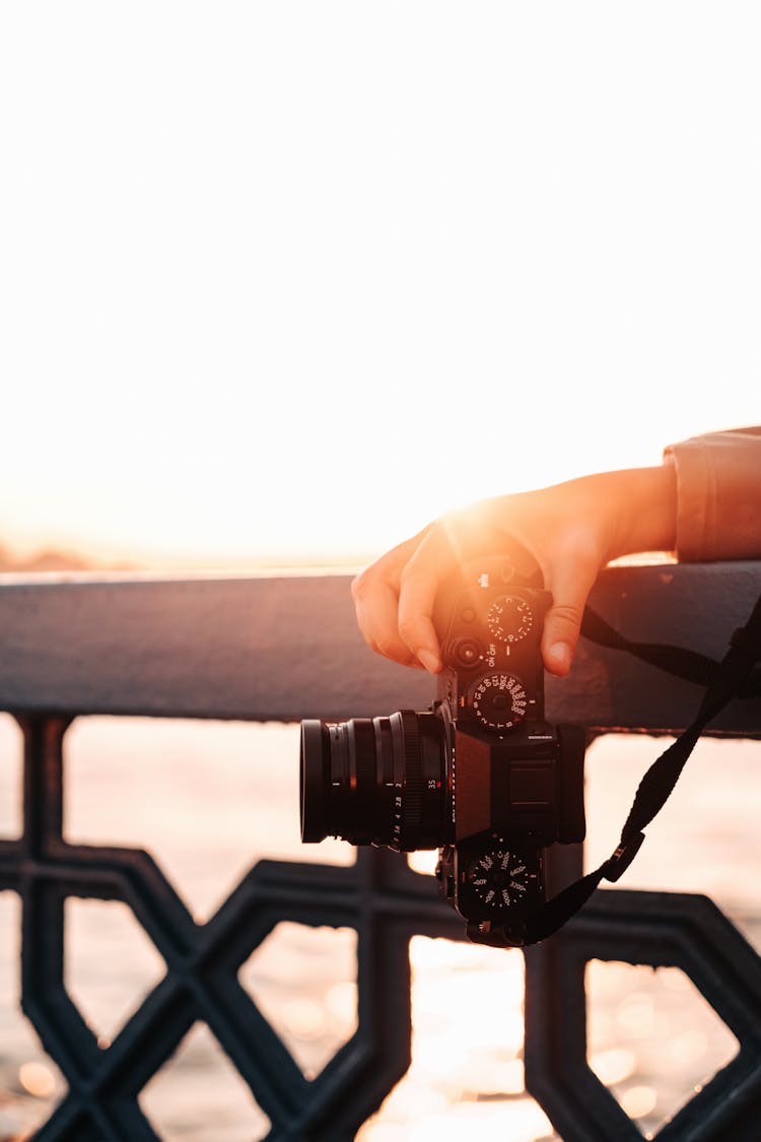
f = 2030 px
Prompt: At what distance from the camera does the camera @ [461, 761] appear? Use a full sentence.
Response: The camera is separated from the camera @ [461, 761] by 69.8 centimeters.

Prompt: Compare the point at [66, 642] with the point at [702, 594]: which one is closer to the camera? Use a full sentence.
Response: In the depth comparison of the point at [66, 642] and the point at [702, 594], the closer one is the point at [702, 594].

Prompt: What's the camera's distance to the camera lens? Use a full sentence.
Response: The camera lens sits 71.1 centimeters from the camera.

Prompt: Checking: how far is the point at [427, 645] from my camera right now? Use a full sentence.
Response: The photo places the point at [427, 645] at a depth of 69.5 centimeters.

